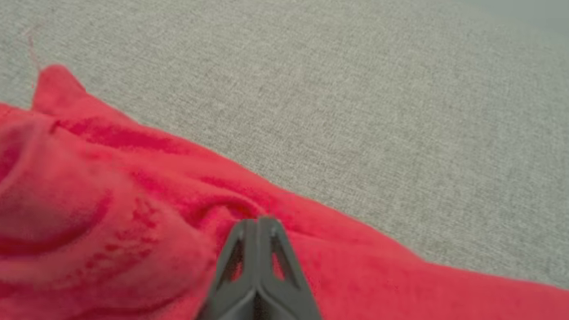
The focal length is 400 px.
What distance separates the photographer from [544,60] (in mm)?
289

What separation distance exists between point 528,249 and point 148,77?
0.176 meters

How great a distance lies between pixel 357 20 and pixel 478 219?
0.498ft

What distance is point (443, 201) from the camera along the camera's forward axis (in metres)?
0.171

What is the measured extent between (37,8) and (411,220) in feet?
0.714

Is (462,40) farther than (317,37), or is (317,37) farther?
(462,40)

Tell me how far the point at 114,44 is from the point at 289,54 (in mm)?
90

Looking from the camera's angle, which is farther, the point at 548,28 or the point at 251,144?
the point at 548,28

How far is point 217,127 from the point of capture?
0.174 metres

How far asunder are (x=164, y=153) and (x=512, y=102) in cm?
19.7

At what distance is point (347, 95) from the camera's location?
0.206 m

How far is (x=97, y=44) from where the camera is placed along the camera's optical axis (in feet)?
0.650

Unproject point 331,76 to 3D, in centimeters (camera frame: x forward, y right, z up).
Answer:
(21.5, 2.4, 4.2)

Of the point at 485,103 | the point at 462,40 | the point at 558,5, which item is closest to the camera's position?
the point at 485,103

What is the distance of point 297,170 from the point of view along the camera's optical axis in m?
0.167

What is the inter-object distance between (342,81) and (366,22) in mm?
73

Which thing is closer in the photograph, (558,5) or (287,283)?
(287,283)

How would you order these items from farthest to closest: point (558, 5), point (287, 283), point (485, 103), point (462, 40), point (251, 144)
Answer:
point (558, 5) > point (462, 40) > point (485, 103) > point (251, 144) > point (287, 283)

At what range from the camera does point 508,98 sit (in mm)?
236

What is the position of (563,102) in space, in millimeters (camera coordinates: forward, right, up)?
(247, 159, 32)

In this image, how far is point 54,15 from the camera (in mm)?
210

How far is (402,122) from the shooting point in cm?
20.1

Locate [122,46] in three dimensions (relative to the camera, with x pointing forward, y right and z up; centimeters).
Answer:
(20.0, -8.1, 5.7)
